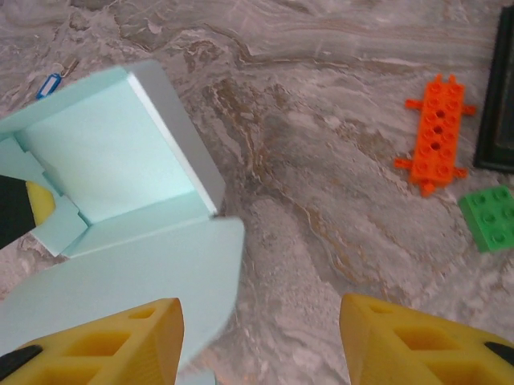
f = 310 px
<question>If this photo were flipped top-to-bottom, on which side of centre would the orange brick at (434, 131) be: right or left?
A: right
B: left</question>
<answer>A</answer>
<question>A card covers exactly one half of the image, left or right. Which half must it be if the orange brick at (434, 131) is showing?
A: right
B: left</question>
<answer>B</answer>
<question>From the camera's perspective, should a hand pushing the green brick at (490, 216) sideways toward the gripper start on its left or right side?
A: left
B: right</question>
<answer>B</answer>
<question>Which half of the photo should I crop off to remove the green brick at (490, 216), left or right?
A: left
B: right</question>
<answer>B</answer>
